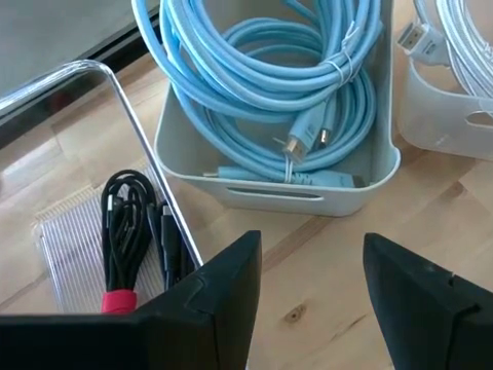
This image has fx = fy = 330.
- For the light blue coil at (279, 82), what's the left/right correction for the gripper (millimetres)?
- Left: 12 millimetres.
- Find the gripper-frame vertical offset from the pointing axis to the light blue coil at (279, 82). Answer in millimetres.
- Up: 47 millimetres.
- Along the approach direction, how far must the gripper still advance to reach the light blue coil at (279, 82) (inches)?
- About 4.1 inches.
